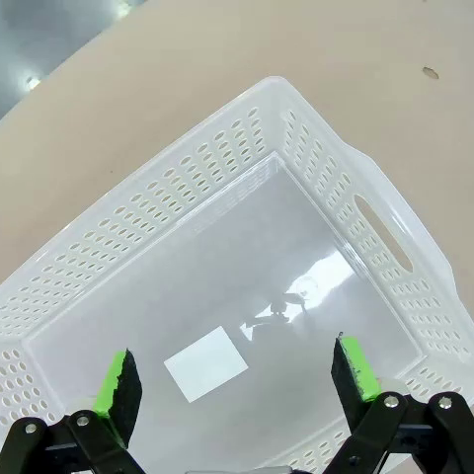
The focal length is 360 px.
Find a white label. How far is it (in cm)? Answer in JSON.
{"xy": [210, 360], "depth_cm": 23.8}
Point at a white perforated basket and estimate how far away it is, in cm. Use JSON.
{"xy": [176, 244], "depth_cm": 25.3}
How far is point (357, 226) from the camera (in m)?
0.210
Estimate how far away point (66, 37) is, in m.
1.370
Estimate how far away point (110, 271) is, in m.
0.254
